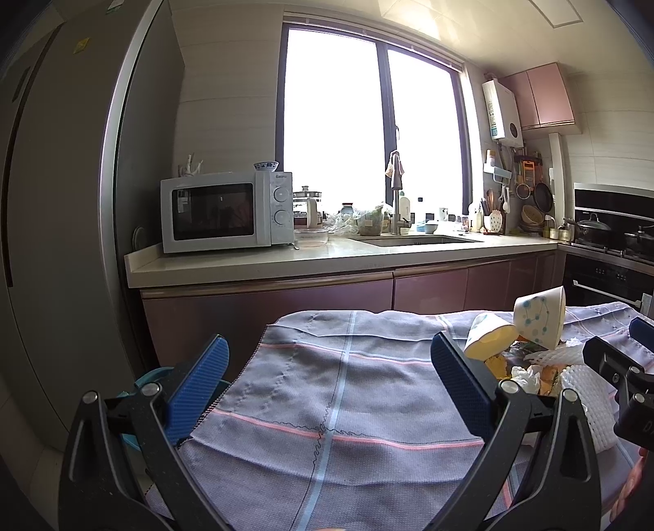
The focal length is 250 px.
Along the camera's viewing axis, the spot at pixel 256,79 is 0.983 m out.
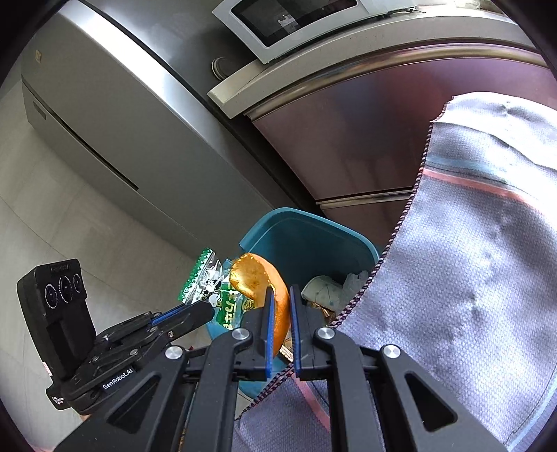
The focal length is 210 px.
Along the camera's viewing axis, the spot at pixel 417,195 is 0.111 m out.
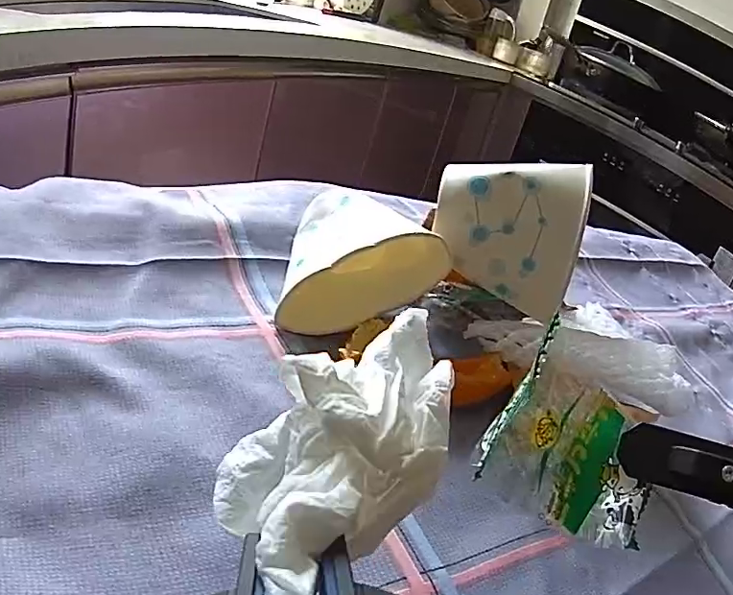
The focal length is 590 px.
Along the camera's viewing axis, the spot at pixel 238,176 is 0.864 m out.
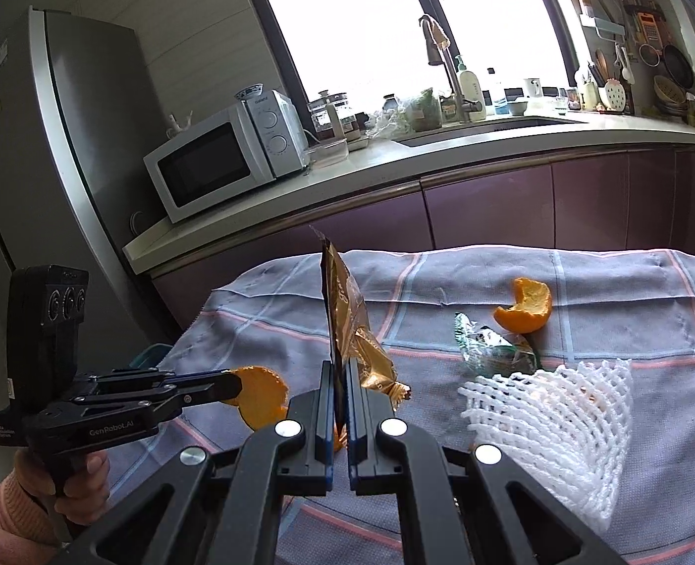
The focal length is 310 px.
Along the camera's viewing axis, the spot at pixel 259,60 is 0.902 m out.
